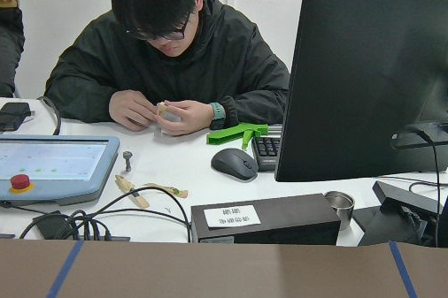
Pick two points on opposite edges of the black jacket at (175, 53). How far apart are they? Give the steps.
Actual span ~ 57.4 cm
Edge pixels: (65, 50), (277, 57)
Apparent span = sqrt((277 - 65)**2 + (57 - 50)**2) = 212 px
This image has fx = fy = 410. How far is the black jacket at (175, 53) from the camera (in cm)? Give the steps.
Distance = focal length * actual span / apparent span = 410 * 57.4 / 212 = 111.0 cm
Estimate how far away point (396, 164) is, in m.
0.644
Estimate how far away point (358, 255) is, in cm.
52.4
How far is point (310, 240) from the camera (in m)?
0.648
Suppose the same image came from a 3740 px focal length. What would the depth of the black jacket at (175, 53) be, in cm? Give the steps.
Distance = focal length * actual span / apparent span = 3740 * 57.4 / 212 = 1012.6 cm
